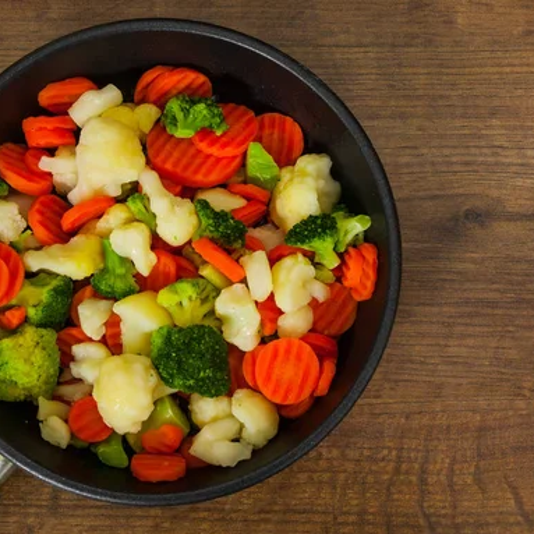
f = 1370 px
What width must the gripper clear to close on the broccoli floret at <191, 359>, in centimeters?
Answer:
Around 3.5 cm, I'd say.
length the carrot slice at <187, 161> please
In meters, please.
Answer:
I'd guess 0.045 m.
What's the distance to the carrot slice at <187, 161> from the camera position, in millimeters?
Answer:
696 mm, roughly.
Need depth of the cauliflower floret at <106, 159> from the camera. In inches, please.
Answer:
About 26.7 in.
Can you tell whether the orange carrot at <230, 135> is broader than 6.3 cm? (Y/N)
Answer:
N
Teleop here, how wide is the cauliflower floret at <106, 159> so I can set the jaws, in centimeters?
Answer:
Just about 3.4 cm.
